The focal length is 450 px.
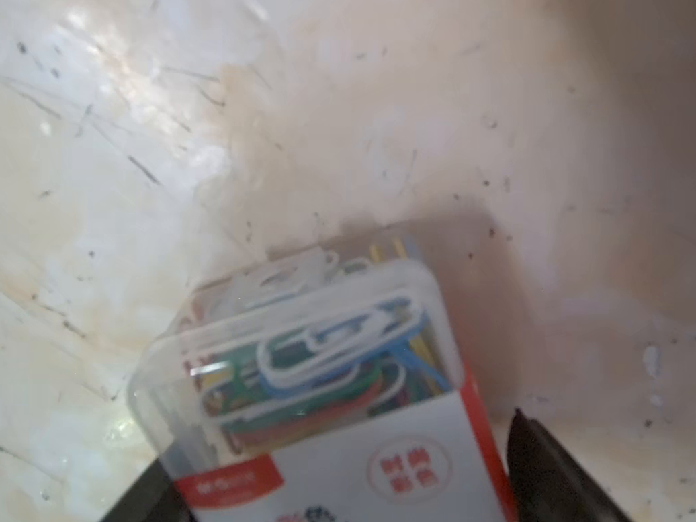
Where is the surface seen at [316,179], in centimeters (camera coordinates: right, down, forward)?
(-0.6, -1.4, 8.2)

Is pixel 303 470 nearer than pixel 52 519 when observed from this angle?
Yes

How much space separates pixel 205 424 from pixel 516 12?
0.255 ft

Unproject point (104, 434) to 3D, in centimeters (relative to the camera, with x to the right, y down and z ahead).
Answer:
(-5.6, 3.6, 11.2)

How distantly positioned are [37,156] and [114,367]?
0.045m

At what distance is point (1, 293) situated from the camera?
3.76 inches

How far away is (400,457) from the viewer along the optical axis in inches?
2.94

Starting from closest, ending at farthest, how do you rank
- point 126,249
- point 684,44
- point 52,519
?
point 684,44, point 126,249, point 52,519

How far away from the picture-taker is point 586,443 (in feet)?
0.357

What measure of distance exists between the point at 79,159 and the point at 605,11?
0.094m

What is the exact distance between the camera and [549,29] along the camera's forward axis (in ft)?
0.225

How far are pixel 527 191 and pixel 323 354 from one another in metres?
0.046

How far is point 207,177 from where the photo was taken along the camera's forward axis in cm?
8.2

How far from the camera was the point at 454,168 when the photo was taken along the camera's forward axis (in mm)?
80

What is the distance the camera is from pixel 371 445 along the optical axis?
74mm

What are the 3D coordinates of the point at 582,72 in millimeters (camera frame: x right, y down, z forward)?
(39, -30, 72)

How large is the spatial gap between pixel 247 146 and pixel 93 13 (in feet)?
0.103

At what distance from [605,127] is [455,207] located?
0.095 ft

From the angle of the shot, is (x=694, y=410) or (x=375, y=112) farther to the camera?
(x=694, y=410)

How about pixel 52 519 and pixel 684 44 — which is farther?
pixel 52 519

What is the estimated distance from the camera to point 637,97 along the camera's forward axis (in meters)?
0.073

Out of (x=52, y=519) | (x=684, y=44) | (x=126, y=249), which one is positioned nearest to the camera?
(x=684, y=44)

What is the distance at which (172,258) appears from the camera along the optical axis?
0.091m
